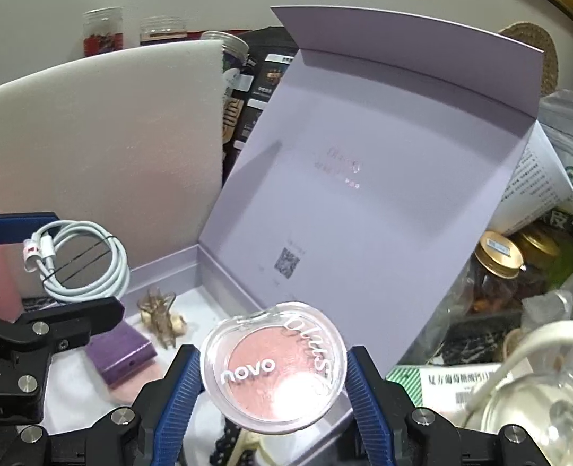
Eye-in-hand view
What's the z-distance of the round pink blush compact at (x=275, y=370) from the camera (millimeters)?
114 millimeters.
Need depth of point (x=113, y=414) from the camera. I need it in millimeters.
67 millimeters.
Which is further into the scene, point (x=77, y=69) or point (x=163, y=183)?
Point (x=163, y=183).
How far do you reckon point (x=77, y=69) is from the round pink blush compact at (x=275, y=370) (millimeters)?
258 millimeters.
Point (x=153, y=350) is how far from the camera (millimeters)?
230 millimeters.
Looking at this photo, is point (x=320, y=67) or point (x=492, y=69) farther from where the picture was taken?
Point (x=320, y=67).
